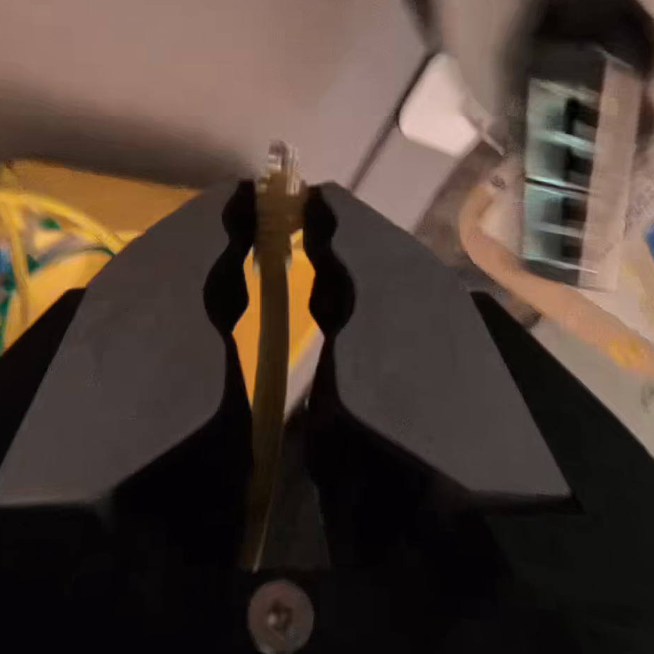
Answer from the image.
Which object has the greater depth, the small white block at [435, 112] or the switch at [563, 170]?
(A) the switch (B) the small white block

(B)

I'd like the distance from the camera to the spot at pixel [463, 25].
(A) 0.152 m (B) 0.320 m

(A)

The spot at pixel [557, 75] to the switch at [563, 170], how far?
(A) 0.053 m (B) 0.029 m

(B)

How much distance separates the camera from the spot at pixel [86, 638]?
(A) 0.053 m (B) 0.092 m (C) 0.031 m

(A)

Camera-wise, the spot at pixel [386, 378] or the spot at pixel [161, 239], which is closer?
(A) the spot at pixel [386, 378] (B) the spot at pixel [161, 239]

(A)

Which is further off, the spot at pixel [557, 75] or the spot at pixel [285, 69]?
(A) the spot at pixel [557, 75] (B) the spot at pixel [285, 69]

(B)

Checking: how far is the spot at pixel [424, 341] from my camera right now?
(A) 0.057 m (B) 0.024 m (C) 0.036 m (D) 0.088 m

(D)

